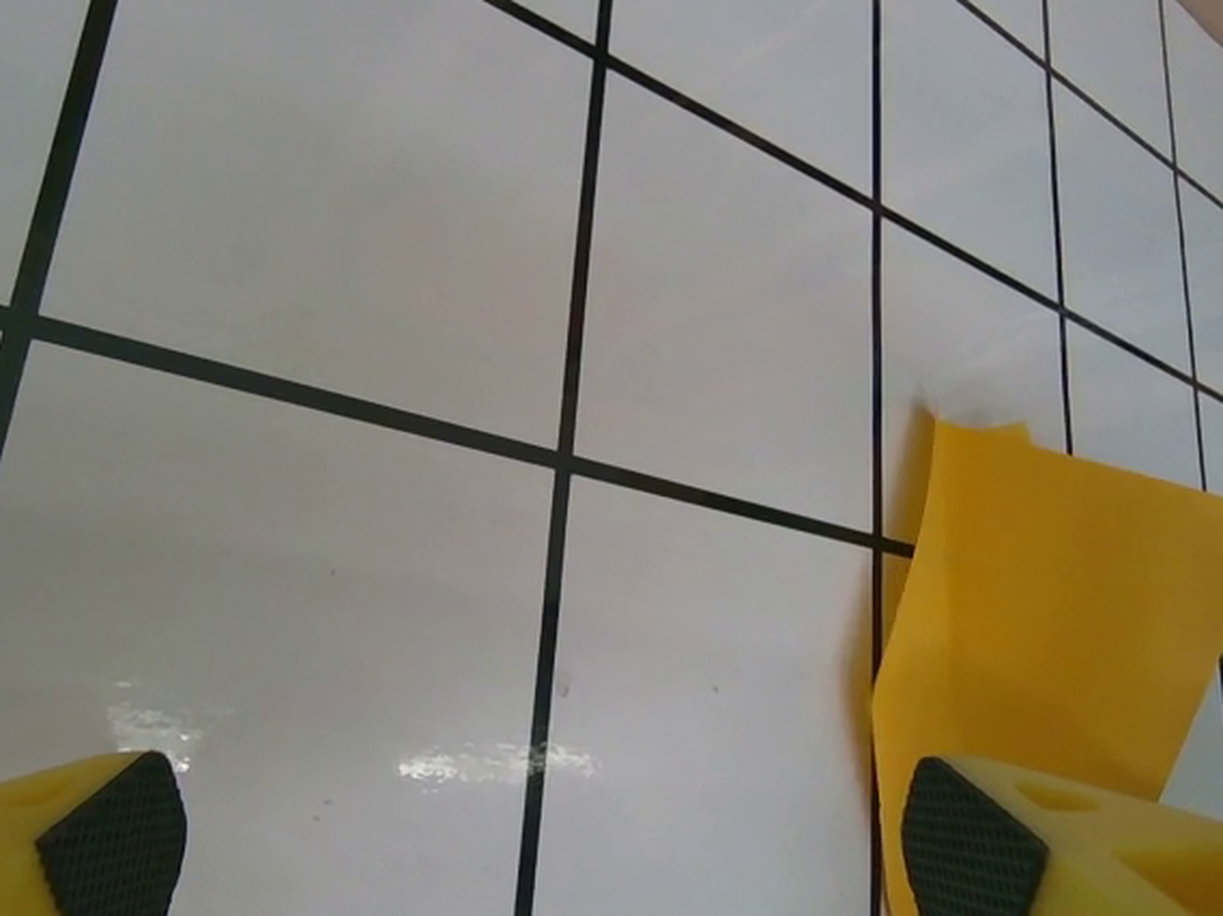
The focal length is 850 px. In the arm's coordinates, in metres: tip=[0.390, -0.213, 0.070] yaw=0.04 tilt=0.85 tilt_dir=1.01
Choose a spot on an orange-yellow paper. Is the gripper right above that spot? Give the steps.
Orange-yellow paper: pixel (1054, 646)
Going straight down, the gripper lands at: (346, 749)
Offset right in the picture ≈ 0.172 m
Offset up in the picture ≈ 0.019 m
Picture right, in the arm's axes = (cos(yaw), sin(yaw)) = (cos(0.04), sin(0.04)) = (0.999, 0.040)
Picture up, in the arm's axes = (-sin(yaw), cos(yaw)) = (-0.040, 0.999)
Move = offset right * picture right + offset up * picture up = 0.172 * (0.999, 0.040) + 0.019 * (-0.040, 0.999) = (0.171, 0.026) m
New position = tip + move = (0.390, -0.213) + (0.171, 0.026) = (0.561, -0.187) m
Length of the move = sqrt(0.171^2 + 0.026^2) = 0.173 m
Lined up (within 0.02 m)? 0.173 >= 0.02, so no
